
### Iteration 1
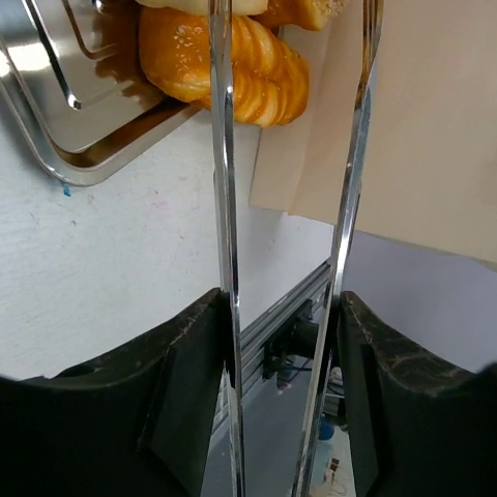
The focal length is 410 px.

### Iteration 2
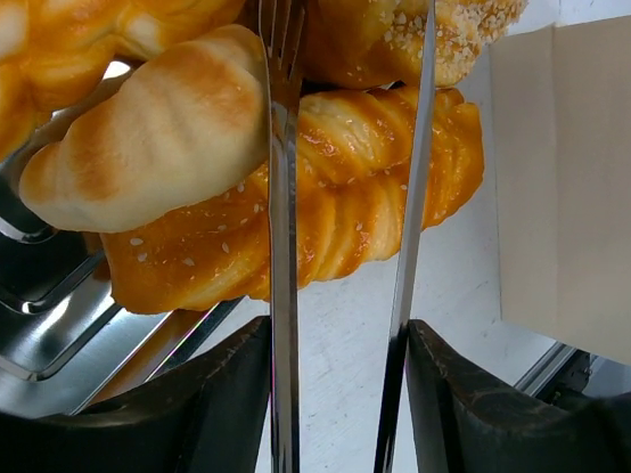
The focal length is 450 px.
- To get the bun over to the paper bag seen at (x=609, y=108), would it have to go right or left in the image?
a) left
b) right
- b
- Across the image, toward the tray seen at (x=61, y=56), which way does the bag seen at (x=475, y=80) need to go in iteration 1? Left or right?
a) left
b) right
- a
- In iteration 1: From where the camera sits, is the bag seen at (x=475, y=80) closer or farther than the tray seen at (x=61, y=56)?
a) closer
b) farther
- b
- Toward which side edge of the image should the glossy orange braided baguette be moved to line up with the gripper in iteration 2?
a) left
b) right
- b
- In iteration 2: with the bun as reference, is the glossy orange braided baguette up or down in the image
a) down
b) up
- b
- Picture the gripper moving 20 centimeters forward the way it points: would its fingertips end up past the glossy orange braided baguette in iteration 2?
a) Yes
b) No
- a
